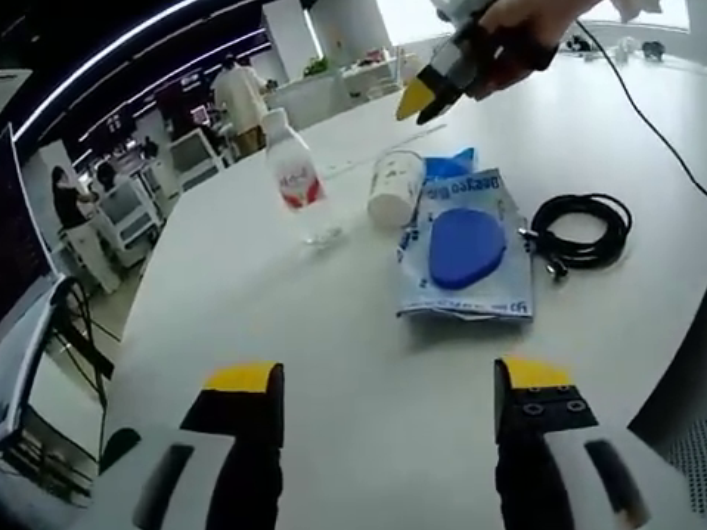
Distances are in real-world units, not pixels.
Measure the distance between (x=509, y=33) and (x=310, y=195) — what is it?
0.28m

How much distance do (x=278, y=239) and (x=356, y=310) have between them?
217 mm

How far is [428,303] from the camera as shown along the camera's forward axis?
23.7 cm

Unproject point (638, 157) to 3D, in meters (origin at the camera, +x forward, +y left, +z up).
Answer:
(0.281, -0.400, 0.140)

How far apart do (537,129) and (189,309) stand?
639 millimetres

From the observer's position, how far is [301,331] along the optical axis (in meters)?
0.29

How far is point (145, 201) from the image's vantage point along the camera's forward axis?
2327mm

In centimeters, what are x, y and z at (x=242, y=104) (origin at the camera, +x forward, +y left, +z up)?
(242.4, 104.5, 140.8)

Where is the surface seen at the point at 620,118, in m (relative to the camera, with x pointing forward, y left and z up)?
(0.373, -0.498, 0.261)

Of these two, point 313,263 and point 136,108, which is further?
point 136,108

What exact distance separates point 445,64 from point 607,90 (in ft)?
2.13

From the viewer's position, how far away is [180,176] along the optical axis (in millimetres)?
2429

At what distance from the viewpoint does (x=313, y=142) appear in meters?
0.84

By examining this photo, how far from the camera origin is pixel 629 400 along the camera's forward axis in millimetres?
125

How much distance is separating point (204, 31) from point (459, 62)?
6.20 meters

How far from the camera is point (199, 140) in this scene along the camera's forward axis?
2288 mm

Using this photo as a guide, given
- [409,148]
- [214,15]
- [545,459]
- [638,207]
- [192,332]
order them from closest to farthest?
1. [545,459]
2. [638,207]
3. [192,332]
4. [409,148]
5. [214,15]

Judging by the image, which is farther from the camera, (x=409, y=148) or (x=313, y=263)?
(x=409, y=148)

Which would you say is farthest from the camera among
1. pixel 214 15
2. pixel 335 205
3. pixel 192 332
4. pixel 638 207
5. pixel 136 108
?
pixel 136 108

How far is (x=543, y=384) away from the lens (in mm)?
85

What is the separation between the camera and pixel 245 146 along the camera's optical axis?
272.3 centimetres

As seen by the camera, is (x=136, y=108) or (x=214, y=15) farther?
(x=136, y=108)

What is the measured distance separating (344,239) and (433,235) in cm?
12.1
